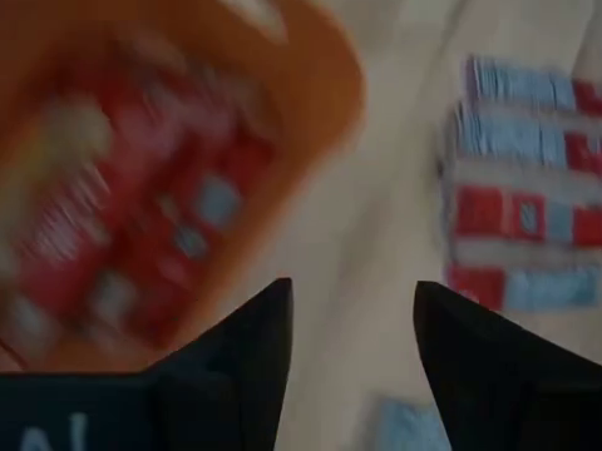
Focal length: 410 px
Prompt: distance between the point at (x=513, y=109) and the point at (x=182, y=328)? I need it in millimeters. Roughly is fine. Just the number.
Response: 331

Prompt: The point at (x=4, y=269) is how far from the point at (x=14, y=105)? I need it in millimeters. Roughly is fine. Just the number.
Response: 94

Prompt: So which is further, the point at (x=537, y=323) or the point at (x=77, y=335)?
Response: point at (x=537, y=323)

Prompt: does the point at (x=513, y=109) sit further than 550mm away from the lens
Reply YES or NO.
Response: NO

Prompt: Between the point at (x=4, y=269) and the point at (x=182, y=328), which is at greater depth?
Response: point at (x=182, y=328)

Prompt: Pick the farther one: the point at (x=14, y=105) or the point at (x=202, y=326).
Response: point at (x=202, y=326)

